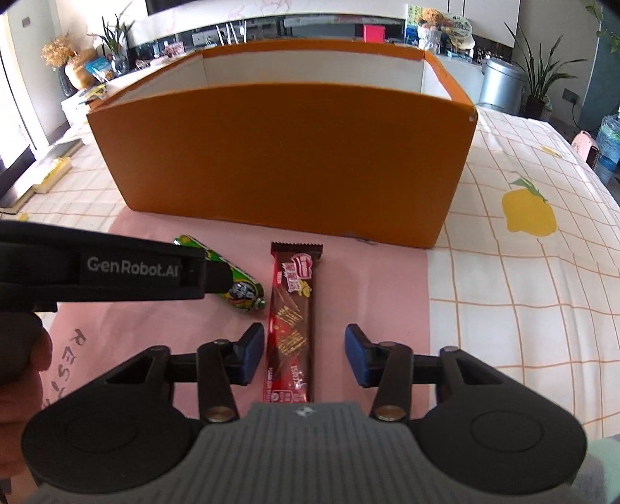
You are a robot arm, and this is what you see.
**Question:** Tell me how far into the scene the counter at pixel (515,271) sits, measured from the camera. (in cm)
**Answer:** 18.5 cm.

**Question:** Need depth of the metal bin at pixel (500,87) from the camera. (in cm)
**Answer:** 101.0 cm.

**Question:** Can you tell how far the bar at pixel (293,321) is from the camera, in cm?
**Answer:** 15.8 cm.

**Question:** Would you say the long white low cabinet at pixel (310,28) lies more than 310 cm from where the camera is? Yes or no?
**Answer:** No.

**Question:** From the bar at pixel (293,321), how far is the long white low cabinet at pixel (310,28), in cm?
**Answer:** 183.6 cm.

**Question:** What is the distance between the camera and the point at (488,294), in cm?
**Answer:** 17.7 cm.

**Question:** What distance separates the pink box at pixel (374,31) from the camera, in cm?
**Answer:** 120.1 cm.

